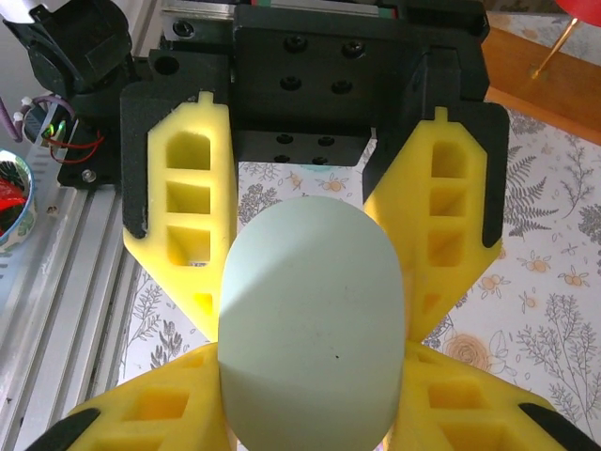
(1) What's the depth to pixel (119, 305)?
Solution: about 34.1 cm
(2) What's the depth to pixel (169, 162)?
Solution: about 9.4 cm
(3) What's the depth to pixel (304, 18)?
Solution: about 9.5 cm
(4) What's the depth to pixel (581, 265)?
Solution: about 37.3 cm
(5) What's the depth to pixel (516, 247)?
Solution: about 38.0 cm
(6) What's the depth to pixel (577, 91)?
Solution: about 46.2 cm
